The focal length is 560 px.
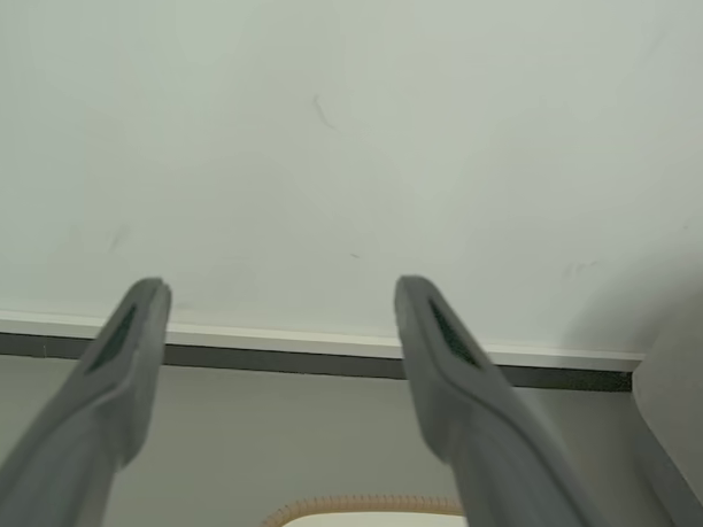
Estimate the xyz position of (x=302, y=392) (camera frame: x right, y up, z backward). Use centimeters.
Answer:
(-6.6, -17.0, -74.5)

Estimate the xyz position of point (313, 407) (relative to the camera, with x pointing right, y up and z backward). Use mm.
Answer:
(-51, -186, -730)

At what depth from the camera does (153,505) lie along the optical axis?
0.566 metres

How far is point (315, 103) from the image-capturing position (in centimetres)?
55.9

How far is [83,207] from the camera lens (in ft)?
1.899

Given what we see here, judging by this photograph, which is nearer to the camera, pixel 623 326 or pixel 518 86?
pixel 518 86

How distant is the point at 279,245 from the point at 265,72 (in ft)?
0.660

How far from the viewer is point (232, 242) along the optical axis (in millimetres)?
637

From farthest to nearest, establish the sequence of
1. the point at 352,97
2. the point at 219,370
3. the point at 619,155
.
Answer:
the point at 219,370 > the point at 619,155 > the point at 352,97

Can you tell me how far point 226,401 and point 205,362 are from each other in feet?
0.209

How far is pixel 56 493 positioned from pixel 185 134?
53.1cm

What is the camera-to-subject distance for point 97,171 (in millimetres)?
559

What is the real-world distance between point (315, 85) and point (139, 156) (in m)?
0.195

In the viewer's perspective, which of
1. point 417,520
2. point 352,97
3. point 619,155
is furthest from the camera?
point 619,155

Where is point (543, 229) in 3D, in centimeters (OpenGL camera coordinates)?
(22.3, 4.1, -69.6)

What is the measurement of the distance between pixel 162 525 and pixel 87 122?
16.44 inches

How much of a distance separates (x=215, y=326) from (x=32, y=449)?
25.69 inches

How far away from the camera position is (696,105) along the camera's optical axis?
24.83 inches

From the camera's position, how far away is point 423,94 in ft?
1.881

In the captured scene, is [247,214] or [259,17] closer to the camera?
[259,17]

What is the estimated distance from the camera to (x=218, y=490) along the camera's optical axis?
601 millimetres

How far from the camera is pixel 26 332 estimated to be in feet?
2.117
